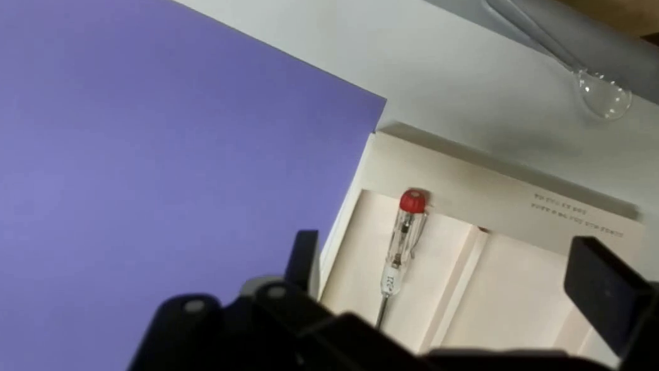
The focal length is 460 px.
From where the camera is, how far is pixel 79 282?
1.095 ft

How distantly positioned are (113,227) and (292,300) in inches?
9.95

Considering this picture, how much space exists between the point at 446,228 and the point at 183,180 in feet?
0.586

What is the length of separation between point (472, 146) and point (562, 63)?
0.074 metres

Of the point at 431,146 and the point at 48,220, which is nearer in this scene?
the point at 431,146

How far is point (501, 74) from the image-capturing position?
28.6cm

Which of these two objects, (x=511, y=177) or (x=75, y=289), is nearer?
(x=511, y=177)

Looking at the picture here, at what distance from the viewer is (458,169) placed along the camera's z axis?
27.6cm

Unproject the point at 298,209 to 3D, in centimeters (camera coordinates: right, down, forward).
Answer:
(-2.1, 1.7, 31.4)

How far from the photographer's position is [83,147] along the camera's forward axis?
0.313m

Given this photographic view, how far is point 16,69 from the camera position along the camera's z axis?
12.04 inches

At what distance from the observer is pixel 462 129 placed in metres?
0.296

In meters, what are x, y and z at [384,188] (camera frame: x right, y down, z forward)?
(0.034, 0.002, 0.285)

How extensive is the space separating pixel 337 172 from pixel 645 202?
8.10 inches

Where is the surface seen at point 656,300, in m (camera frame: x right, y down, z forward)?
(0.080, 0.028, 0.109)

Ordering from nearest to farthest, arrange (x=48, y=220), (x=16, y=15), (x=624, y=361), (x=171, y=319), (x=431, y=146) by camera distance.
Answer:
(x=624, y=361) → (x=171, y=319) → (x=431, y=146) → (x=16, y=15) → (x=48, y=220)

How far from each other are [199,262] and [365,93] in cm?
16.2

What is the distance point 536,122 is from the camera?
0.291 metres

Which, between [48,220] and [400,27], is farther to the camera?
[48,220]

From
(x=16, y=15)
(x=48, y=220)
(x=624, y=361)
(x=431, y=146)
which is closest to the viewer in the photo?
(x=624, y=361)

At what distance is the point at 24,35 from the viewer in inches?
11.85

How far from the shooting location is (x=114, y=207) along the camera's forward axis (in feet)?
1.053

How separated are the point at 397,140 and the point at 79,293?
24.6cm
